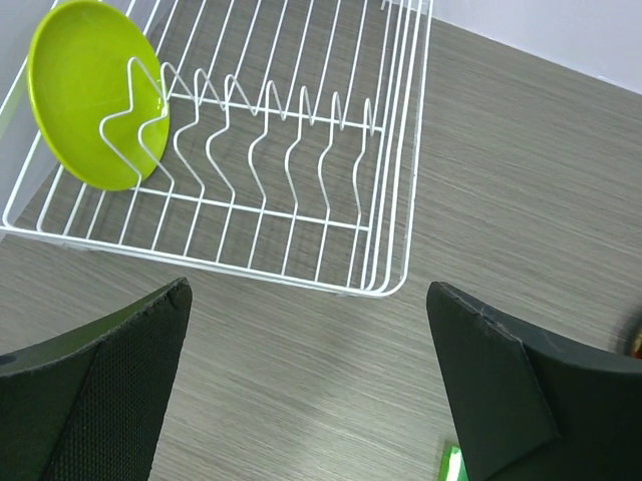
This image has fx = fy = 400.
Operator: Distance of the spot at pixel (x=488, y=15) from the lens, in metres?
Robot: 0.450 m.
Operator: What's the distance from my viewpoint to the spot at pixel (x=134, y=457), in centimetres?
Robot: 10.3 cm.
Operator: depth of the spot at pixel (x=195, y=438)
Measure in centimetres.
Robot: 32.7 cm.
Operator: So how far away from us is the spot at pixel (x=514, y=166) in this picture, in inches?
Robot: 16.6 in.
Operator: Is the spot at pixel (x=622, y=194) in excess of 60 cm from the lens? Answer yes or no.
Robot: No.
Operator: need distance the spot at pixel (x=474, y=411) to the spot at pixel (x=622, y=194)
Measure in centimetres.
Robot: 43.0 cm.
